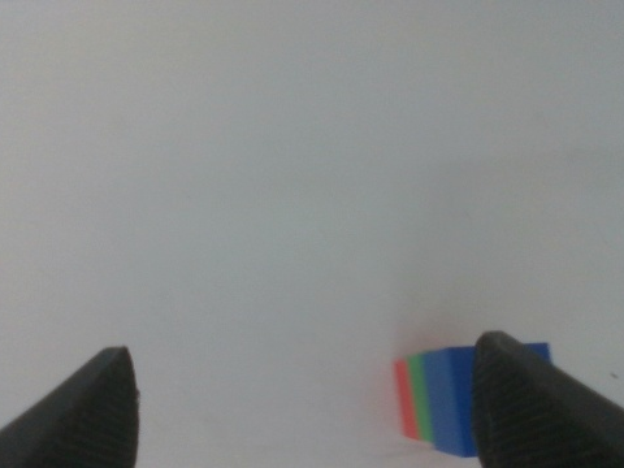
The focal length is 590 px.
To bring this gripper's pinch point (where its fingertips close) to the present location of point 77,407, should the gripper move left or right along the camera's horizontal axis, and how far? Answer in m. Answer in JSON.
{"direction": "left", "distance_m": 0.037}

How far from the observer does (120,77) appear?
1.592 feet

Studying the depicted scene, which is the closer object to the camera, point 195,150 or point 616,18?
point 195,150

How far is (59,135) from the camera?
0.469 metres

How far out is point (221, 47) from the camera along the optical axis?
0.497 meters

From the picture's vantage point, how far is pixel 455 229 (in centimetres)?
46.0

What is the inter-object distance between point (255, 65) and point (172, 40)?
0.074 metres

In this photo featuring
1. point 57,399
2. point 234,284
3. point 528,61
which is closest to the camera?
point 57,399

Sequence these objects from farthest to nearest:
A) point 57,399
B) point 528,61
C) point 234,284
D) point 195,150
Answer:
point 528,61 > point 195,150 > point 234,284 > point 57,399

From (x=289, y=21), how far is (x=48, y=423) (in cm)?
47.0

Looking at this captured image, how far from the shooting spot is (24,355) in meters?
0.420

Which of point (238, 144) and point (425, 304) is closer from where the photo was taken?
point (425, 304)

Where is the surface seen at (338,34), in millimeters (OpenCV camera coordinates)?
(23, -170, 504)

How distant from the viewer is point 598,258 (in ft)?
1.502

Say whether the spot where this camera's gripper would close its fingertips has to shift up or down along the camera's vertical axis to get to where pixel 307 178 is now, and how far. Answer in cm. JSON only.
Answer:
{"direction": "up", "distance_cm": 7.3}

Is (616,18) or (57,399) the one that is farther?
(616,18)

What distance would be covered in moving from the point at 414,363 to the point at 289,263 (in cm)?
12.3

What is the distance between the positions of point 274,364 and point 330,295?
65 millimetres

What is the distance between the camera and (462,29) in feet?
1.672

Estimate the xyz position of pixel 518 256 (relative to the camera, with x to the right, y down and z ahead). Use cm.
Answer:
(15.8, 1.8, 45.6)

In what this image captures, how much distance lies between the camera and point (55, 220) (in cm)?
44.9

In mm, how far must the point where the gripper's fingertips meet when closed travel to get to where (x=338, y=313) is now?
320

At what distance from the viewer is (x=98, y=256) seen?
0.443 meters

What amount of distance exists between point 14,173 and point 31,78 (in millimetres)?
83

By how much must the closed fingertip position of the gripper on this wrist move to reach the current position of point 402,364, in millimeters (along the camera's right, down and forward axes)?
(63, 64, 301)

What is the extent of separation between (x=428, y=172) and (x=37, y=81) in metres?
0.327

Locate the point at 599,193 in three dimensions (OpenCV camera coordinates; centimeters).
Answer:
(22.8, -3.2, 47.3)
